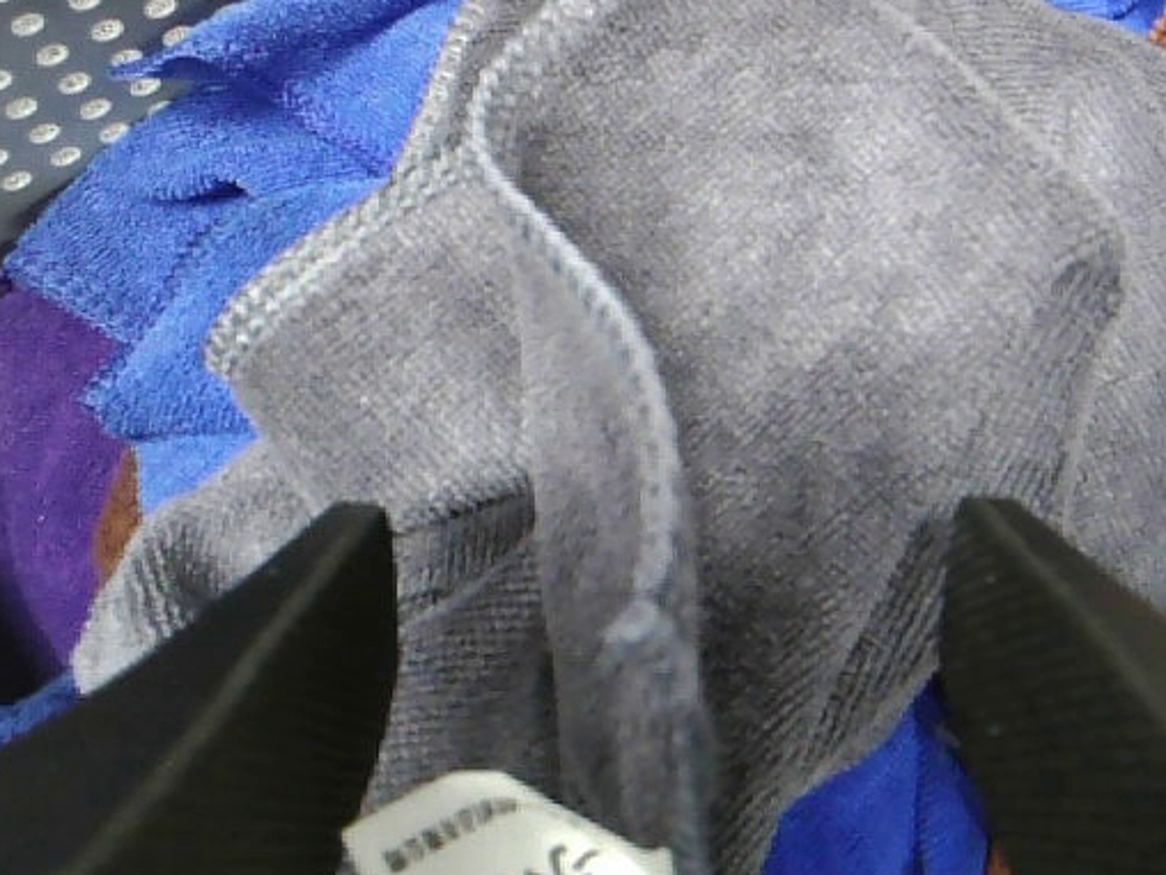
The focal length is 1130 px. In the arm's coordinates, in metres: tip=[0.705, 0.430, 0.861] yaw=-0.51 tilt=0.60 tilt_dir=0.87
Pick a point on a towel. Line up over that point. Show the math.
Towel: pixel (857, 244)
Going straight down, the gripper lands at: (668, 582)
Error right in the image ~ 0.027 m
Error up in the image ~ 0.042 m
Image right, in the arm's axes = (cos(yaw), sin(yaw)) = (cos(-0.51), sin(-0.51)) = (0.873, -0.488)
Image up, in the arm's axes = (-sin(yaw), cos(yaw)) = (0.488, 0.873)
Move = error right * image right + error up * image up = 0.027 * (0.873, -0.488) + 0.042 * (0.488, 0.873) = (0.044, 0.023) m
Goal = tip + move = (0.705, 0.430) + (0.044, 0.023) = (0.749, 0.453) m
Distance to move = sqrt(0.044**2 + 0.023**2) = 0.050 m
Already lined up (within 0.02 m)? 0.050 >= 0.02, so no
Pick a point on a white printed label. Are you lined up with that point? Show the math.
White printed label: pixel (492, 843)
Going straight down, the gripper lands at: (668, 582)
Error right in the image ~ -0.017 m
Error up in the image ~ -0.023 m
Image right, in the arm's axes = (cos(yaw), sin(yaw)) = (cos(-0.51), sin(-0.51)) = (0.873, -0.488)
Image up, in the arm's axes = (-sin(yaw), cos(yaw)) = (0.488, 0.873)
Move = error right * image right + error up * image up = -0.017 * (0.873, -0.488) + (-0.023) * (0.488, 0.873) = (-0.026, -0.012) m
Goal = tip + move = (0.705, 0.430) + (-0.026, -0.012) = (0.679, 0.418) m
Distance to move = sqrt((-0.026)**2 + (-0.012)**2) = 0.029 m
Lined up (within 0.02 m)? 0.029 >= 0.02, so no
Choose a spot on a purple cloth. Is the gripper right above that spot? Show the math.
Purple cloth: pixel (8, 451)
Going straight down, the gripper lands at: (668, 582)
Error right in the image ~ -0.112 m
Error up in the image ~ 0.020 m
Image right, in the arm's axes = (cos(yaw), sin(yaw)) = (cos(-0.51), sin(-0.51)) = (0.873, -0.488)
Image up, in the arm's axes = (-sin(yaw), cos(yaw)) = (0.488, 0.873)
Move = error right * image right + error up * image up = -0.112 * (0.873, -0.488) + 0.020 * (0.488, 0.873) = (-0.088, 0.072) m
Goal = tip + move = (0.705, 0.430) + (-0.088, 0.072) = (0.617, 0.502) m
Distance to move = sqrt((-0.088)**2 + 0.072**2) = 0.114 m
Lined up (within 0.02 m)? 0.114 >= 0.02, so no
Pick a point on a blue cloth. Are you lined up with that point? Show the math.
Blue cloth: pixel (285, 60)
Going straight down, the gripper lands at: (668, 582)
Error right in the image ~ -0.062 m
Error up in the image ~ 0.092 m
Image right, in the arm's axes = (cos(yaw), sin(yaw)) = (cos(-0.51), sin(-0.51)) = (0.873, -0.488)
Image up, in the arm's axes = (-sin(yaw), cos(yaw)) = (0.488, 0.873)
Move = error right * image right + error up * image up = -0.062 * (0.873, -0.488) + 0.092 * (0.488, 0.873) = (-0.009, 0.111) m
Goal = tip + move = (0.705, 0.430) + (-0.009, 0.111) = (0.696, 0.541) m
Distance to move = sqrt((-0.009)**2 + 0.111**2) = 0.111 m
Lined up (within 0.02 m)? 0.111 >= 0.02, so no
